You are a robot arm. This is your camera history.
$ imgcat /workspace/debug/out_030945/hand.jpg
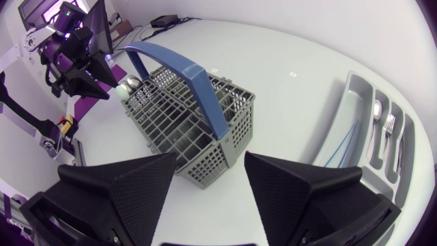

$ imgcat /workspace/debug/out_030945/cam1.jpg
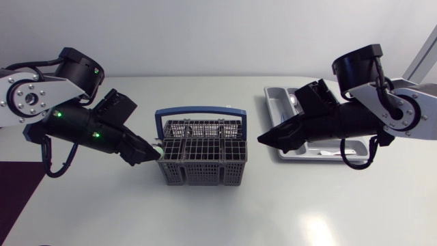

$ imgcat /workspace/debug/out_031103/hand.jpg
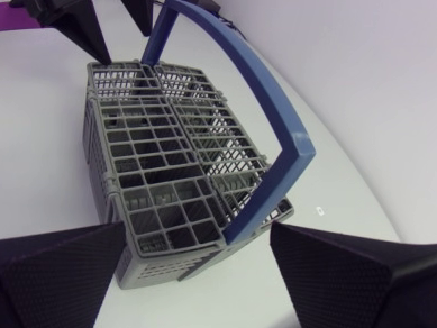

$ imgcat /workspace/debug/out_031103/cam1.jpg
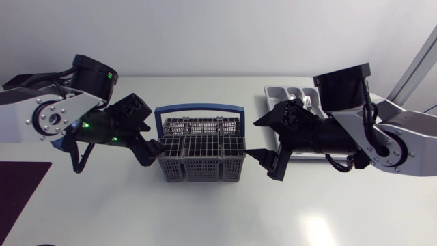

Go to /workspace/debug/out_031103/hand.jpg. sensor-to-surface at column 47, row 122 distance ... 30.4 cm
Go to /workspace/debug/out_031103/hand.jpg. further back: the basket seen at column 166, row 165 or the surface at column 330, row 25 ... the surface at column 330, row 25
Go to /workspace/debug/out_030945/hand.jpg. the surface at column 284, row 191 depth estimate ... 5.9 cm
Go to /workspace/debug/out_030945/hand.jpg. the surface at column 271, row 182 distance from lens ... 7.2 cm
